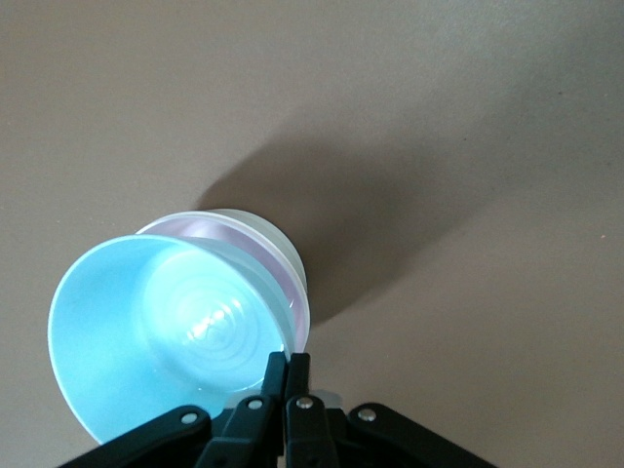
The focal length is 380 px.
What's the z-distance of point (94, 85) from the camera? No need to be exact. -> 231mm.
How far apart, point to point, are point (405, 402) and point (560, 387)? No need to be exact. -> 101mm.
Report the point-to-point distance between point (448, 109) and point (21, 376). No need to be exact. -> 407mm.
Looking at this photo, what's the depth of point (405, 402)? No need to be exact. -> 272mm.
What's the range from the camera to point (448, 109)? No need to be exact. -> 199mm.
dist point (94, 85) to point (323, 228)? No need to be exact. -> 167mm.
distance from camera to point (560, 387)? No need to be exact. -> 244mm.
